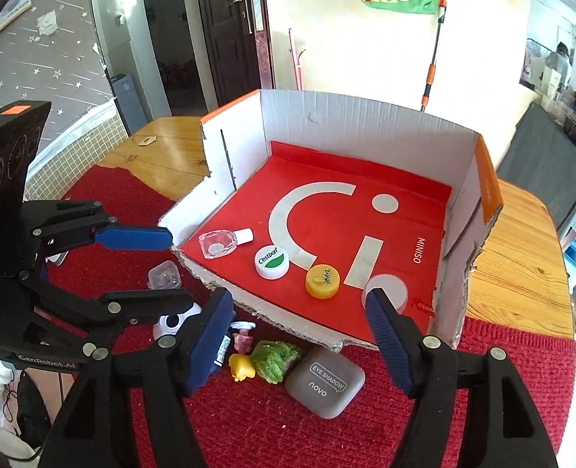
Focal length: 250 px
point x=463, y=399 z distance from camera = 0.13 metres.
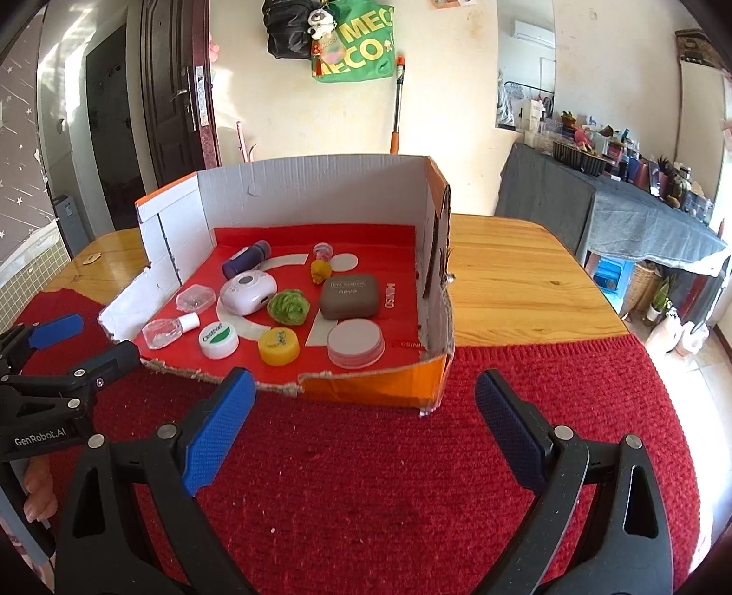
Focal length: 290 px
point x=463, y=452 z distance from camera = 0.14 metres.
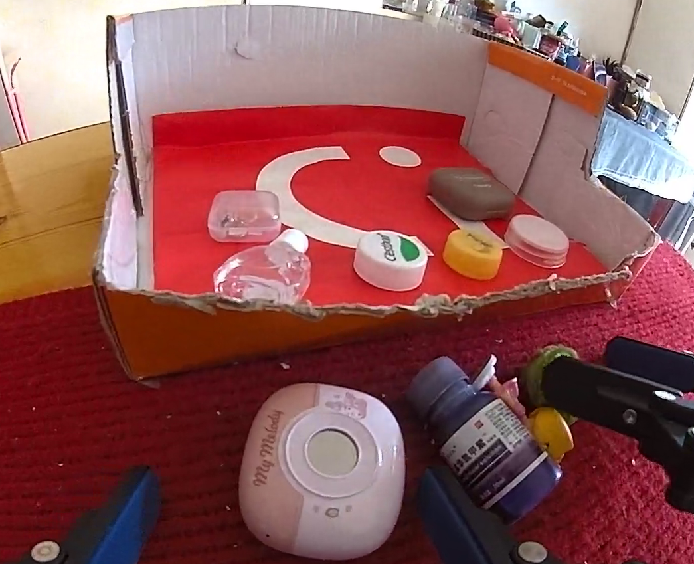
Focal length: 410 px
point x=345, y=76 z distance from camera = 0.29 metres.
